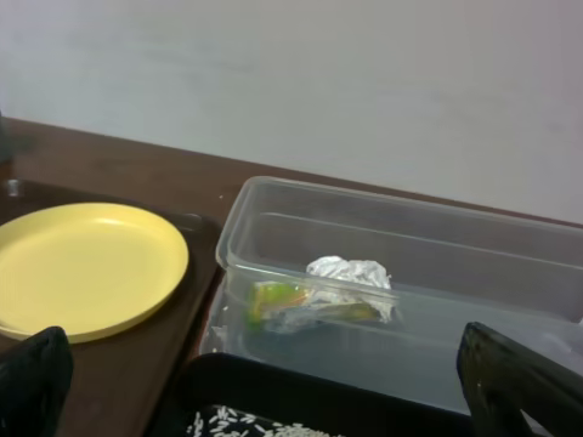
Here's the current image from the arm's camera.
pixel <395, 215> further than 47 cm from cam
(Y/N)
N.
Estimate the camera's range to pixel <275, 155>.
About 0.619 m from the camera.
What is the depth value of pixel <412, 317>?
The depth is 0.276 m.
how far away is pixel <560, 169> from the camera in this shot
About 0.581 m.
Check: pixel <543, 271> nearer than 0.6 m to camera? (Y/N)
Y.
